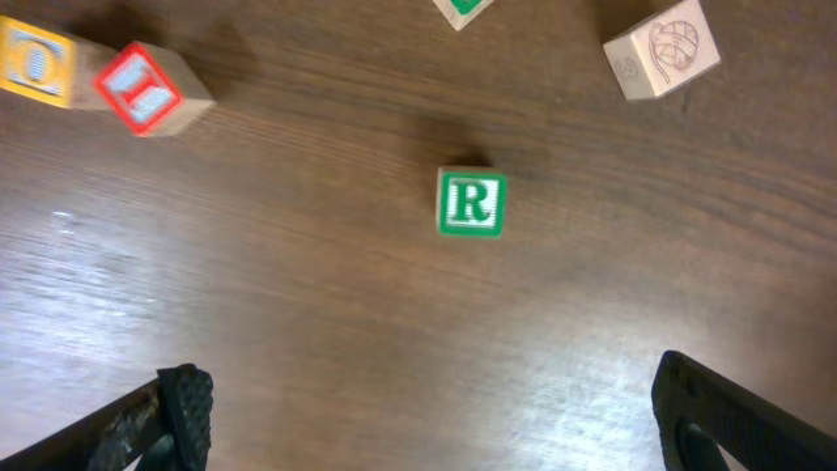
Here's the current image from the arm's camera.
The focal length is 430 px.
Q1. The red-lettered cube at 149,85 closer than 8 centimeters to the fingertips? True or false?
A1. False.

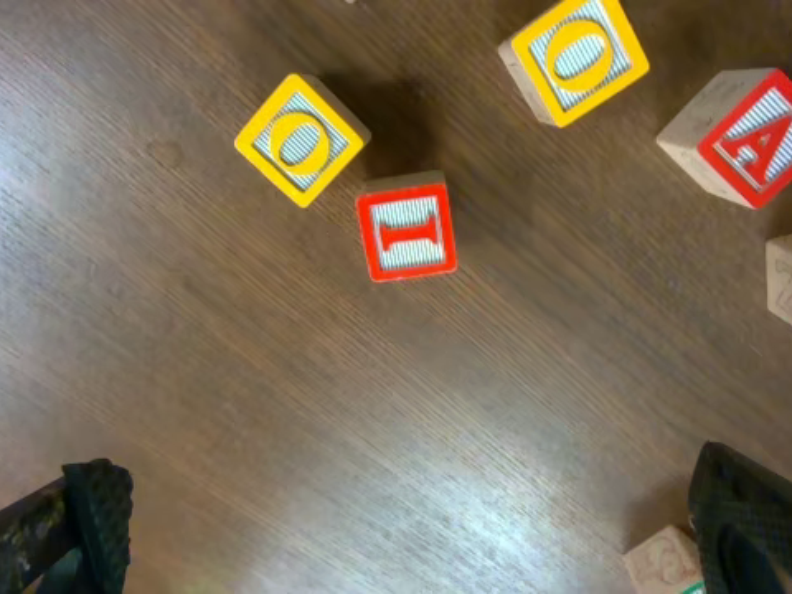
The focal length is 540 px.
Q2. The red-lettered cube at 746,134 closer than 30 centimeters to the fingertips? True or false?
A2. True.

